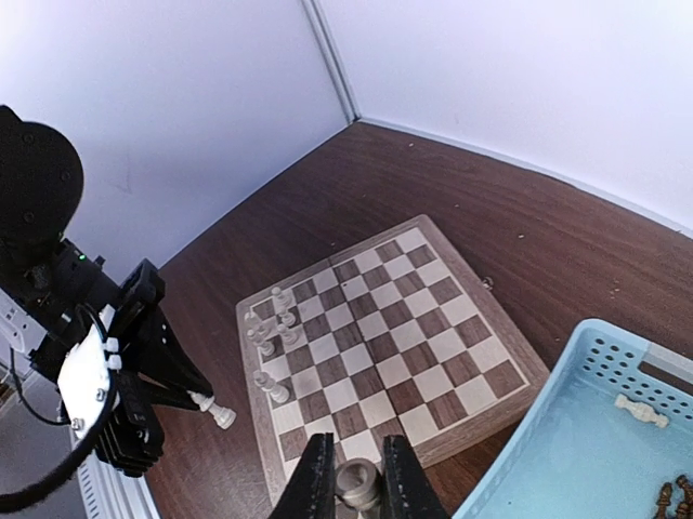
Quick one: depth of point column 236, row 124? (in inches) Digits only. 27.3
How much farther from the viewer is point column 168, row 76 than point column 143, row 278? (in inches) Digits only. 14.2
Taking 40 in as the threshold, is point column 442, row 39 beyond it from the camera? no
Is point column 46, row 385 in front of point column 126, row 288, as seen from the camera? no
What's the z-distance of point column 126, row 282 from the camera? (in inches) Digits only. 8.7
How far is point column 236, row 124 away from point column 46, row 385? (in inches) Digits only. 26.1
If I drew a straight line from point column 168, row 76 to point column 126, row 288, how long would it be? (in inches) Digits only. 21.1
